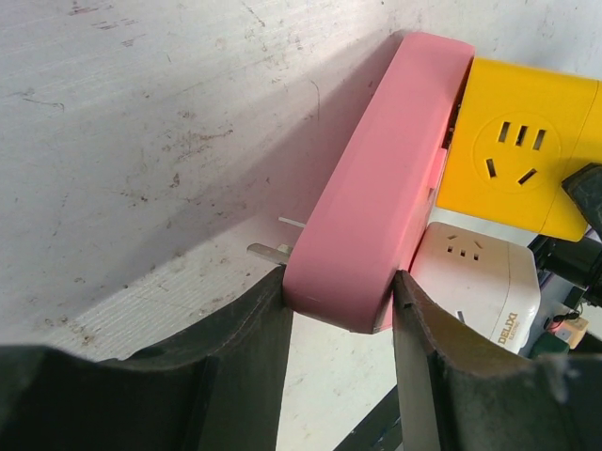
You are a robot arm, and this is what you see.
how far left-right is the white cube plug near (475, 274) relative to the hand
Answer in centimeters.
The off-center distance of the white cube plug near (475, 274) from the gripper centerline is 5.9 cm to the right.
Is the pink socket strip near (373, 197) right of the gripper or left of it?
Relative to the gripper, the pink socket strip near (373, 197) is on the right.
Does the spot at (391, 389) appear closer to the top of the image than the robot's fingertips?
No.
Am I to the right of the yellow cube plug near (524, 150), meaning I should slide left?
no
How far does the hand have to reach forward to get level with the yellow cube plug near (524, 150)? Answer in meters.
The axial distance from the jaws to the yellow cube plug near (524, 150) is 0.036 m.
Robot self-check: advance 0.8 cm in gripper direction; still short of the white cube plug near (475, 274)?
yes
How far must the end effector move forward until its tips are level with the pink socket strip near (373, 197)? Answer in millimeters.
Looking down the gripper's axis, the fingertips are behind the pink socket strip near (373, 197) by 11 mm.
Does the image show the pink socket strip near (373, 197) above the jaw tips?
Yes.
